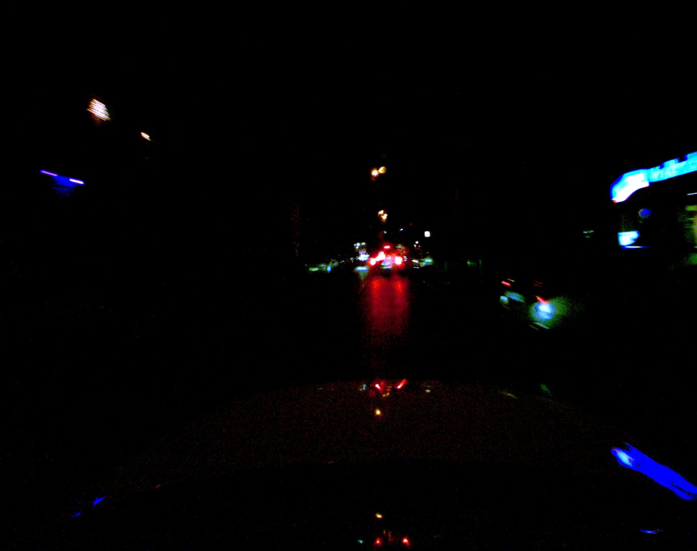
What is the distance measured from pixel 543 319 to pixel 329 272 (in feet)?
66.6

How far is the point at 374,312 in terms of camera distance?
8710 millimetres

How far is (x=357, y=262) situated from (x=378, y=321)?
31.9 metres

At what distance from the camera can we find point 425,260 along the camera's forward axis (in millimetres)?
26134

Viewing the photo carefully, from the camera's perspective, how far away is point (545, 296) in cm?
497

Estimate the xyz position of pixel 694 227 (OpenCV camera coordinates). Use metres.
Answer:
(11.11, -1.49, 10.04)

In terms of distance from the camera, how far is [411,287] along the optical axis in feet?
50.1

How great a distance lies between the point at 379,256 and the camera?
77.5 feet

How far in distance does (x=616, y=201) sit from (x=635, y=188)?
12.3 ft

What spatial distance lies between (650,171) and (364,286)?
11457mm

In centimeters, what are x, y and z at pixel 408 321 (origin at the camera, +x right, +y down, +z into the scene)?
(137, 101, 781)

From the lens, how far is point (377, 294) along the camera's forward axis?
1247 centimetres

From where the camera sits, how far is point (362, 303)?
1074 cm

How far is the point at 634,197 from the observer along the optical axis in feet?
45.7

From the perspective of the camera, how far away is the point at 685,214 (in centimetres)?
1166

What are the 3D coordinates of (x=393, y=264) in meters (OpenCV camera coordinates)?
(3.18, -0.69, 23.44)
